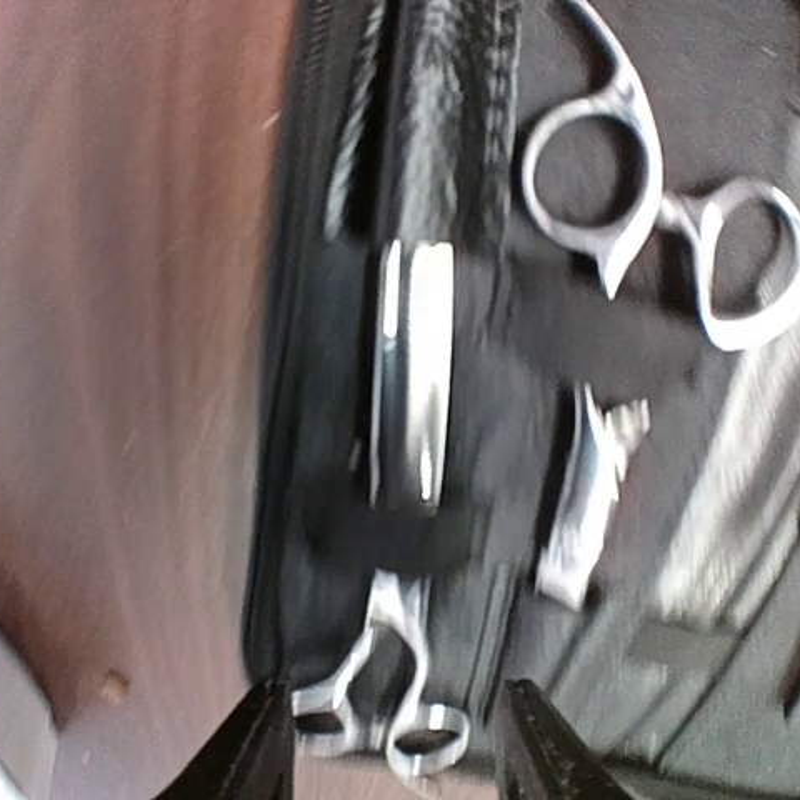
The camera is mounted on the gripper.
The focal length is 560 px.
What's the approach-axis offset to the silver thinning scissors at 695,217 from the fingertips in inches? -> 1.3 in.
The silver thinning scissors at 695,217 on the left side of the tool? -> No.
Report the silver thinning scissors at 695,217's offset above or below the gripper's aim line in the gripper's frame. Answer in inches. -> Up by 3.3 in.
